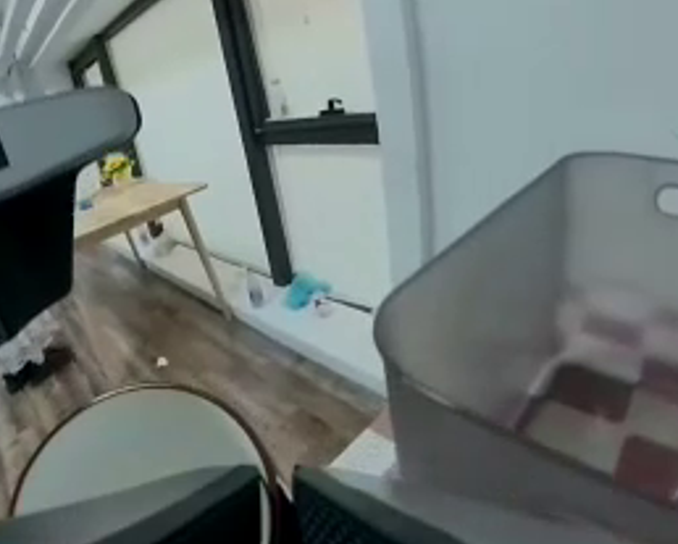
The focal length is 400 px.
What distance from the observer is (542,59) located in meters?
0.670

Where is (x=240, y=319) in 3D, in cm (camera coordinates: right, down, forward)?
(-47.3, 23.1, 185.2)

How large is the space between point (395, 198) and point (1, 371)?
80.50 inches

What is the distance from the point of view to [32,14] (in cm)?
169.5

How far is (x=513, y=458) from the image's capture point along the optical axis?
0.427 ft

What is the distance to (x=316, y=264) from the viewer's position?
179.7 centimetres

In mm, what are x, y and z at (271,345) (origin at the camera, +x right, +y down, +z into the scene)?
(-289, 324, 1690)

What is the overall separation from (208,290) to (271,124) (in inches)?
37.08

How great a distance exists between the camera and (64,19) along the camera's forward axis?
182.9cm

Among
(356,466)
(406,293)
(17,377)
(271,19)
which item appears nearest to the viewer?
(406,293)

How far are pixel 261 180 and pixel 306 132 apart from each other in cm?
34.9

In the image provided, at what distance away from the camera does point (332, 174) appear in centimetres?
149.4

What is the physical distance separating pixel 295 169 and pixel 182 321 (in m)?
0.960

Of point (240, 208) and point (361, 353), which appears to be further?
point (240, 208)

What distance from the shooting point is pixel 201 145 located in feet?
6.350

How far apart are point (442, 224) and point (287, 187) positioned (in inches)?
34.88

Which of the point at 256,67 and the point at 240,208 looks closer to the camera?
the point at 256,67

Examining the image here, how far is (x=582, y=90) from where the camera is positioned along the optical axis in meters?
0.652

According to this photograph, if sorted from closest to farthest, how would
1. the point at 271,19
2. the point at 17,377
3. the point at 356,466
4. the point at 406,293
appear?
1. the point at 406,293
2. the point at 356,466
3. the point at 271,19
4. the point at 17,377

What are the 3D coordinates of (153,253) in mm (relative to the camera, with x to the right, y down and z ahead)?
(-1254, -127, 2485)

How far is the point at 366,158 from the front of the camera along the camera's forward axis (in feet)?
4.481

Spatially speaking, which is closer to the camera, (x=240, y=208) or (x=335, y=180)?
(x=335, y=180)

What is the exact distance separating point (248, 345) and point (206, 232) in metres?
0.926
